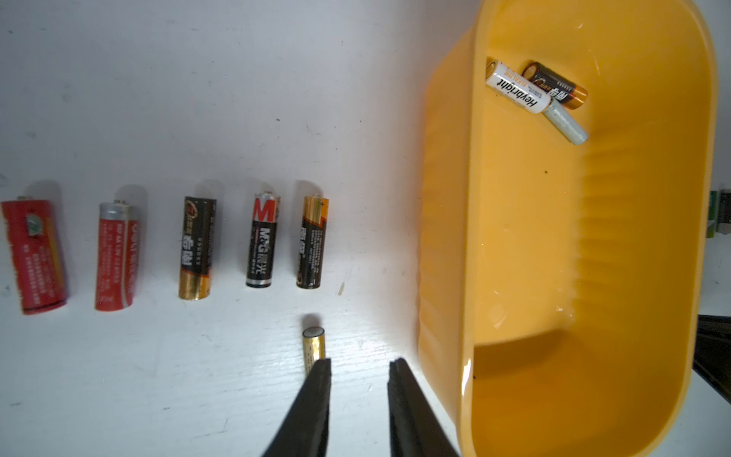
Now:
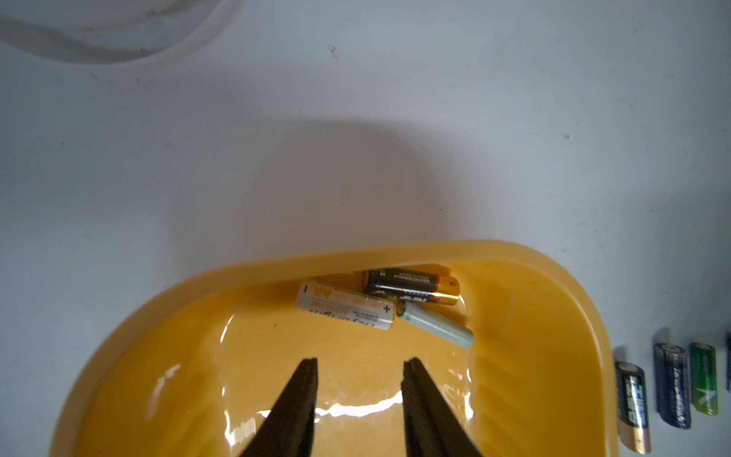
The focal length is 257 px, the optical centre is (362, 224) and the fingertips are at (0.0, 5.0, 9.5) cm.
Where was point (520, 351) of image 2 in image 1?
[632, 123]
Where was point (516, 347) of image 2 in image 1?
[628, 123]
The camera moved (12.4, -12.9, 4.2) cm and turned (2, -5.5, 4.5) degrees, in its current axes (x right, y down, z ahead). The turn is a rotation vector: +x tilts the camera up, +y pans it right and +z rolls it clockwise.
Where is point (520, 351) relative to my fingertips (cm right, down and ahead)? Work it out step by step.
In image 1: (632, 123)
Lens distortion: small
Corrected for the turn = (632, 123) rotated by (-2, 5.5, -4.5) degrees = (675, 99)
Parallax in y = 99 - 351 = -252 px
Pixels from centre = 99 - 224 = -125 px
Depth = (focal length × move down - pixels from centre × move ahead) / parallax = (257 × (-12.9) - (-125) × 4.2) / (-252) = (-3315.3 - (-525)) / (-252) = -2790.3 / (-252) = 11.1 cm
Right of the camera ≈ 6.9 cm
Down from the camera ≈ 5.2 cm
Offset = (right, down, depth) - fingertips = (6.9, 5.2, 11.1) - (0.0, 5.0, 9.5) = (6.9, 0.2, 1.6) cm
Between the fingers? no
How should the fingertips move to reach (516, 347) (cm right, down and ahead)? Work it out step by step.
In image 1: (628, 123)
Lens distortion: small
Corrected for the turn = (628, 123) rotated by (-2, 5.5, -4.5) degrees = (670, 99)
Parallax in y = 99 - 347 = -248 px
Pixels from centre = 99 - 224 = -125 px
Depth = (focal length × move down - pixels from centre × move ahead) / parallax = (257 × (-12.9) - (-125) × 4.2) / (-248) = (-3315.3 - (-525)) / (-248) = -2790.3 / (-248) = 11.3 cm
Right of the camera ≈ 6.8 cm
Down from the camera ≈ 5.1 cm
Offset = (right, down, depth) - fingertips = (6.8, 5.1, 11.3) - (0.0, 5.0, 9.5) = (6.8, 0.1, 1.8) cm
Between the fingers? no
